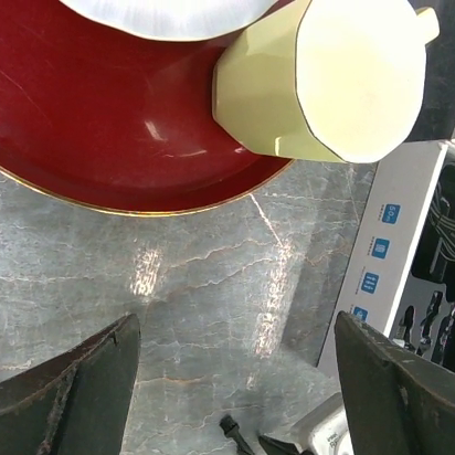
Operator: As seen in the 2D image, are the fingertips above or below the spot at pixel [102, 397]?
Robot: above
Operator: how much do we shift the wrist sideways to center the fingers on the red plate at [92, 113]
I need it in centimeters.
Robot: 8.5 left
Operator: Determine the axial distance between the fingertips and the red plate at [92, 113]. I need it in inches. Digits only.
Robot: 5.8
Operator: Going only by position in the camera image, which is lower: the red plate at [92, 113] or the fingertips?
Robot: the fingertips
